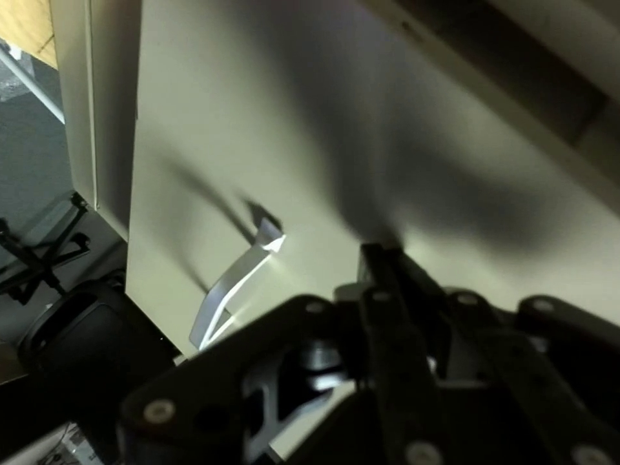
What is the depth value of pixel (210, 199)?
9.1 inches

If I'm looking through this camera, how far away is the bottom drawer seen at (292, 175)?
7.2 inches

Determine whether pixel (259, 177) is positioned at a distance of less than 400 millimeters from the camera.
yes

